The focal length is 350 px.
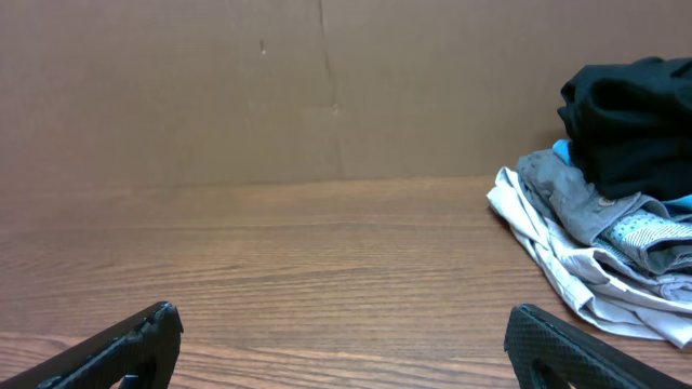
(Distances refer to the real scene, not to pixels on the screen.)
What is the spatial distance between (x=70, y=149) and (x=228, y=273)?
1.718ft

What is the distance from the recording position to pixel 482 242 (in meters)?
0.43

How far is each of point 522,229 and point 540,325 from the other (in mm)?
360

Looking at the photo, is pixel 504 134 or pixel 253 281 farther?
pixel 504 134

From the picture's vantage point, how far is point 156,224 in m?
0.56

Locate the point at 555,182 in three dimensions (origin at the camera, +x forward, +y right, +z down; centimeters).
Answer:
(37.4, 22.8, -1.2)

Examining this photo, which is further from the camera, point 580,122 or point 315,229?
point 315,229

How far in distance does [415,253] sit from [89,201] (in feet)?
2.12

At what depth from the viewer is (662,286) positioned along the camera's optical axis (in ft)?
0.89

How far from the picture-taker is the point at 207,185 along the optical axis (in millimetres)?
692

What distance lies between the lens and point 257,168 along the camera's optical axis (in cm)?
65.9

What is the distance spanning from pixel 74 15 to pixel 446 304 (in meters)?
0.71

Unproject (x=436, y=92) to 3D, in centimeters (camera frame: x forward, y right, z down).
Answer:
(55.1, 14.7, -15.8)

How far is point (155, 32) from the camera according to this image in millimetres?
564

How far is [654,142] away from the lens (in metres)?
0.29

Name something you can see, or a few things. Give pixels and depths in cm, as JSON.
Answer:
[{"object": "brown cardboard wall", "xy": [270, 88], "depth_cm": 58.3}, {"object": "black T-shirt", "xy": [634, 123], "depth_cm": 28.6}]

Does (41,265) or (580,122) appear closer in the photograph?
(580,122)

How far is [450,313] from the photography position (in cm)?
33.3
